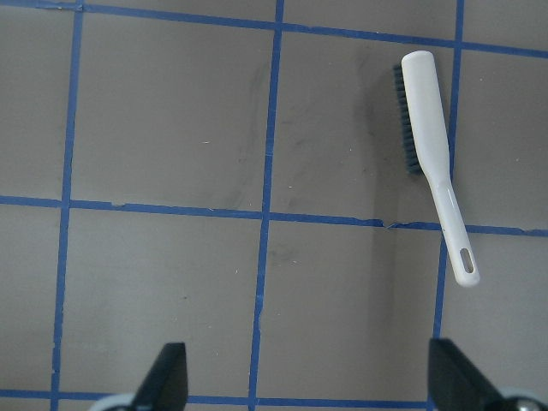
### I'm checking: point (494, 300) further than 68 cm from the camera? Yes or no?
no

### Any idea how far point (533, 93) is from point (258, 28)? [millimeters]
370 mm

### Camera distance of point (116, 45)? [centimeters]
48.1 cm

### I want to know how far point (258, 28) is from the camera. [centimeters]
49.4 cm

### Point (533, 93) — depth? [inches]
20.6 in

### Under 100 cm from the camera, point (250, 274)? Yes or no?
yes

